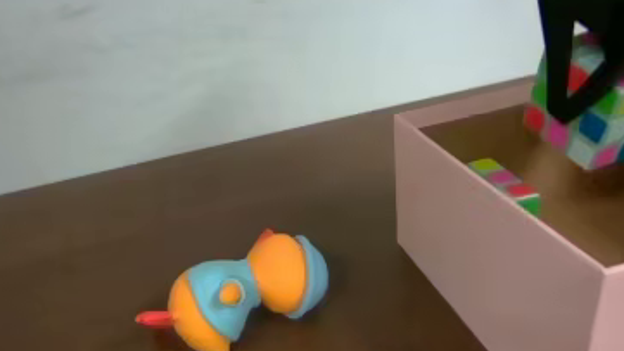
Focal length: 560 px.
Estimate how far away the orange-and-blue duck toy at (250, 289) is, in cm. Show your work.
Actual size ≈ 10.0 cm
Edges: (175, 329), (319, 254)
Apparent size = √((319 - 175)² + (329 - 254)²) = 162 px
Depth = focal length × actual size / apparent size = 560 × 10.0 / 162 = 34.6 cm
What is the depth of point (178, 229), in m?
0.494
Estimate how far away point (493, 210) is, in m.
0.279
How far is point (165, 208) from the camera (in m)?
0.529
